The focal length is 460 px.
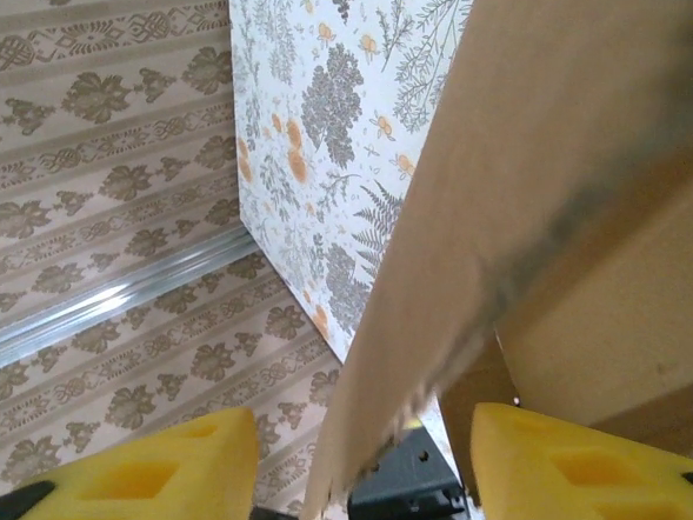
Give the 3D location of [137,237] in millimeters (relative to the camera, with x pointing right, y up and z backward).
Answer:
(-329, 36, -730)

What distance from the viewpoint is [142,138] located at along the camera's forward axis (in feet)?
1.960

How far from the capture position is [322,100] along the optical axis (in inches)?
17.01

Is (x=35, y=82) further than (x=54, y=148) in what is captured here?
No

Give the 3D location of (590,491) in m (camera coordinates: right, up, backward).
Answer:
(0.033, -0.031, -0.060)

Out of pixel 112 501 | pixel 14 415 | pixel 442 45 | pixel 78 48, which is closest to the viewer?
pixel 112 501

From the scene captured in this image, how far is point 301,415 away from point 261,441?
0.234ft

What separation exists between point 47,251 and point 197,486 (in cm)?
70.4

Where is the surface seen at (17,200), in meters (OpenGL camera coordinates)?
(-0.398, 0.072, -0.560)

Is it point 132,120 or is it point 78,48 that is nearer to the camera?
point 78,48

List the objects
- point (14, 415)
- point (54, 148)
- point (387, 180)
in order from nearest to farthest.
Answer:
point (387, 180)
point (54, 148)
point (14, 415)

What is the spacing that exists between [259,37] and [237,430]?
1.580 ft

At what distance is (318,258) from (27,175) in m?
0.356

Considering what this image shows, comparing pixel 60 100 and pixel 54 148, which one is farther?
pixel 54 148

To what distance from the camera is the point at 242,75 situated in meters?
0.553

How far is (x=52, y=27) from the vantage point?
1.451ft

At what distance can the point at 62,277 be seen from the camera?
701mm

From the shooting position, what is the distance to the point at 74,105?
20.15 inches

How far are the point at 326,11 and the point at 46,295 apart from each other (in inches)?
24.24

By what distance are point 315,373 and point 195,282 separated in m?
0.271

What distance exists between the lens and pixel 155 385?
727 mm

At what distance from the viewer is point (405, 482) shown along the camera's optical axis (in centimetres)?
24.5

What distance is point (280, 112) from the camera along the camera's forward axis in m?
0.512
